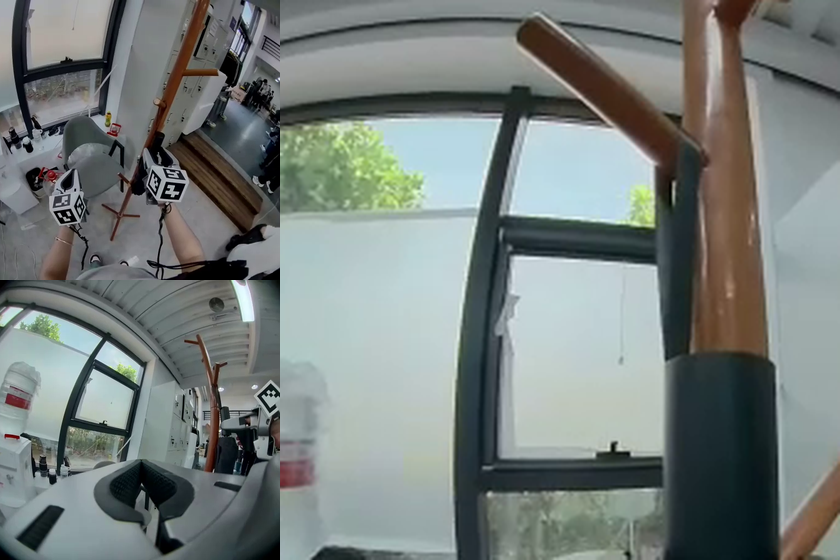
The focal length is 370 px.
Would pixel (547, 366) be more than 2.9 meters from the camera in this shot?
Answer: No.
Depth estimate for the coat stand located at (725, 223), please. In meters, please.
Answer: I'd say 0.13 meters.
How far does the umbrella located at (720, 494) lie from the point of view of this shot (meters)?
Answer: The depth is 0.08 meters.
Does the camera see pixel (424, 299) from a shorter distance than pixel (493, 484)?
Answer: No.
Find out if pixel (552, 175) is farther than 2.9 meters from the camera
Answer: No.
If I drew a straight line from the umbrella located at (720, 494) to the coat stand located at (725, 223), how long would it be (meters)?
Answer: The distance is about 0.10 meters.
What's the camera depth reading for pixel (601, 374) (meters)?
Answer: That's 1.25 meters.
Where along the depth axis is pixel (734, 448), counting from the camera (meters)?
Answer: Around 0.08 meters.
